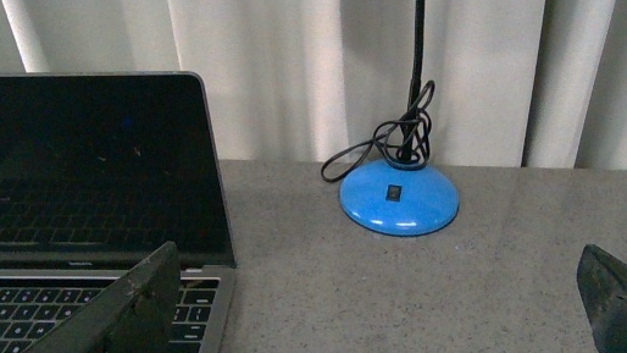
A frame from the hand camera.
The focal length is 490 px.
If the laptop near (22, 313) shifted slightly left in the frame, would the horizontal distance between the laptop near (22, 313) and the blue-based desk lamp near (401, 197) shrink? -> No.
If you push the blue-based desk lamp near (401, 197) sideways from its right side, as seen from the camera, does it move away from the gripper or toward the gripper? -> Toward the gripper.
Measuring the laptop near (22, 313)'s sideways offset from the gripper along the camera's right-to-left axis, is it negative or positive? -> Positive.
